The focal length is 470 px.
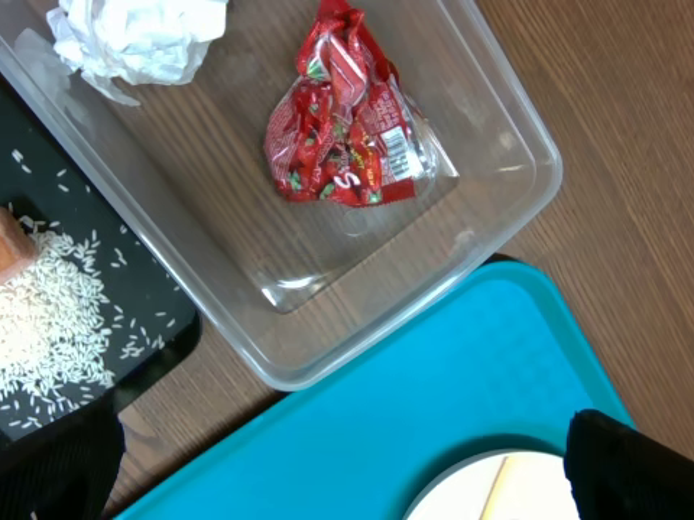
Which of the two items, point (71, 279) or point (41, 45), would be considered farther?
point (71, 279)

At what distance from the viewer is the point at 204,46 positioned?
244 mm

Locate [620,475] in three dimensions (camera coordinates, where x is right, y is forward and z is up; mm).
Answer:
(46, 78, -36)

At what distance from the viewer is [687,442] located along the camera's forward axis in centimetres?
39.5

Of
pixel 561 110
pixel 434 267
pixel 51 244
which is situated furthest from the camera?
pixel 561 110

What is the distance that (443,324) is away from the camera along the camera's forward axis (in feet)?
1.110

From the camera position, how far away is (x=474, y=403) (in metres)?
0.352

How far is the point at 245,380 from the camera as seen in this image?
0.323 meters

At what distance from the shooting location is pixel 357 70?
0.882ft

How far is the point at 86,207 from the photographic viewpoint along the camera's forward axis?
0.946 feet

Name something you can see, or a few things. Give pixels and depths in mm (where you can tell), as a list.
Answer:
- clear plastic tub [359, 252]
- shiny red snack wrappers [341, 133]: 286 mm

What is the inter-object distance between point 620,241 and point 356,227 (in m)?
0.208

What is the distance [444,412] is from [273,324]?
143 millimetres

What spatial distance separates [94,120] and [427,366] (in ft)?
0.868

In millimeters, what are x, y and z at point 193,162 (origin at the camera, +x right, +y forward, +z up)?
(-98, 299, 62)

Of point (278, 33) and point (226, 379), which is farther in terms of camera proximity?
point (226, 379)

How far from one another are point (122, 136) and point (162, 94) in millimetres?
36

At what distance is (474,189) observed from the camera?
328 mm
